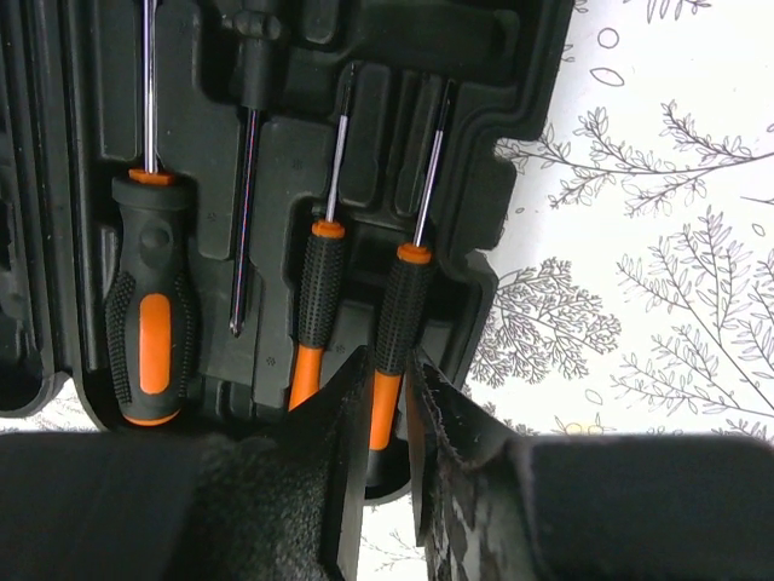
Operator: Is the gripper more to the left than the thin screwdriver at x=323, y=260 is? (yes/no)
Robot: No
Operator: How far does the TCP still need to travel forward to reach the level of the thin screwdriver at x=323, y=260? (Unit: inches) Digits only.
Robot: 1.3
Operator: what sideways move puts the gripper in line with the moulded black case at x=70, y=102? (Unit: inches) Digits only. Positive means right.
Robot: -4.1
Operator: What distance along the pointing axis separates the jaws from the moulded black case at x=70, y=102? (Unit: inches) Digits only.
Robot: 2.5
